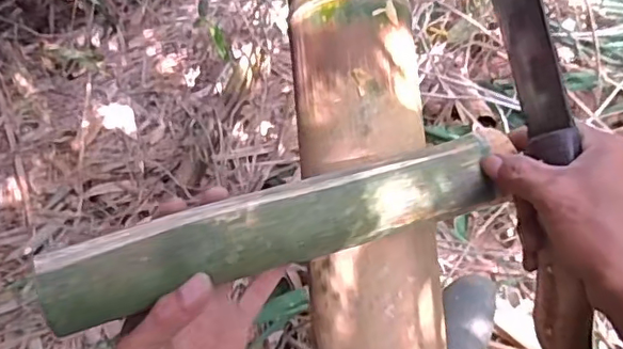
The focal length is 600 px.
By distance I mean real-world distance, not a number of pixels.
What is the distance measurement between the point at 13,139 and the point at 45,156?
0.156m

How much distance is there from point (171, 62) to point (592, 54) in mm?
1739

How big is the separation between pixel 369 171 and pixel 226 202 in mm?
91

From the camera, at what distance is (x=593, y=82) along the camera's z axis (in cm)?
148.5

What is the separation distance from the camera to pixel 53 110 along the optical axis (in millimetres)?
2422

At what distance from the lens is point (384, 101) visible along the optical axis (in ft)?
1.420

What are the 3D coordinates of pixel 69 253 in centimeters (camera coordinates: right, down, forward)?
(-13.5, 4.4, 33.9)

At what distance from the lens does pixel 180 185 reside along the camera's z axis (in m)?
1.687

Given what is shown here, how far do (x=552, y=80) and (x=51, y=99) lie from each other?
245.6cm

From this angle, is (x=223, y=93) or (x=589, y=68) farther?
(x=223, y=93)

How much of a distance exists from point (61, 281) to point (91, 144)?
205.9 centimetres

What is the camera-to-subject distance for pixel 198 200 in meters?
1.640

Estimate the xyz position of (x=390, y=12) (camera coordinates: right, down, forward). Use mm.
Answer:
(59, -121, 444)

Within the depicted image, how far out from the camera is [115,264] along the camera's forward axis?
333mm

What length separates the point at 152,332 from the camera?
33.6 centimetres

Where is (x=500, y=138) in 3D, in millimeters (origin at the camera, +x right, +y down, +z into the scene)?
(125, -24, 392)

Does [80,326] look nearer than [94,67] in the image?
Yes

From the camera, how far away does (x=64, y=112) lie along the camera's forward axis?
7.993 ft

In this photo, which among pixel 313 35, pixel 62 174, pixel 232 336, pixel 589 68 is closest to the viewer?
pixel 232 336

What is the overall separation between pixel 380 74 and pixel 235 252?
0.175 metres

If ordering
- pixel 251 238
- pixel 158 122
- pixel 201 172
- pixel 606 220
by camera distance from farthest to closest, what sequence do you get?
pixel 158 122, pixel 201 172, pixel 251 238, pixel 606 220

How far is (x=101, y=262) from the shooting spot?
331mm

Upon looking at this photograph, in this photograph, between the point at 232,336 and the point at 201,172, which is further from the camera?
the point at 201,172
